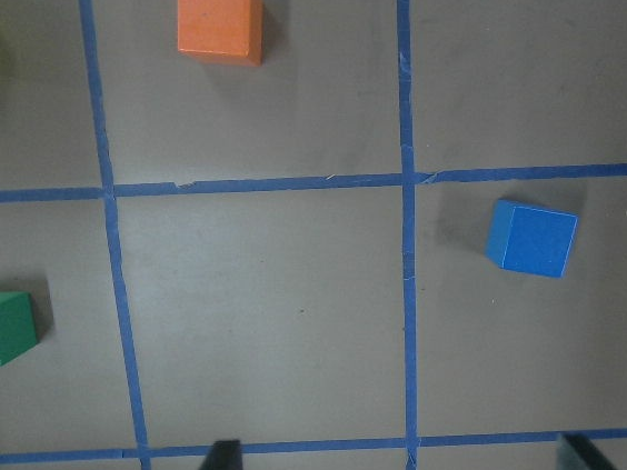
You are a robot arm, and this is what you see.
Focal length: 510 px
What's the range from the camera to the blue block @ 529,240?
about 15 inches
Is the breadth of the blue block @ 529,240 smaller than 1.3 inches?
no
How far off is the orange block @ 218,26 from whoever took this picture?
about 14 inches
